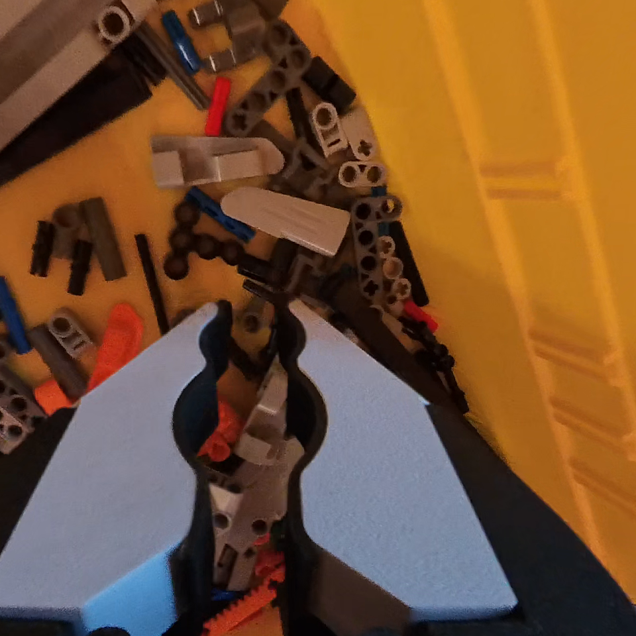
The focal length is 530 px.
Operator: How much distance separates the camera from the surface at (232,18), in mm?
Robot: 142
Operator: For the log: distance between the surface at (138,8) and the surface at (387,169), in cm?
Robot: 8.2
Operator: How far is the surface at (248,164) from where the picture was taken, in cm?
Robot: 15.6
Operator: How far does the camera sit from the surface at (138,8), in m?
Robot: 0.133
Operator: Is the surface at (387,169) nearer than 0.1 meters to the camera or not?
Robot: Nope.
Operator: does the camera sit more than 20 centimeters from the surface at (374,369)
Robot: Nope.
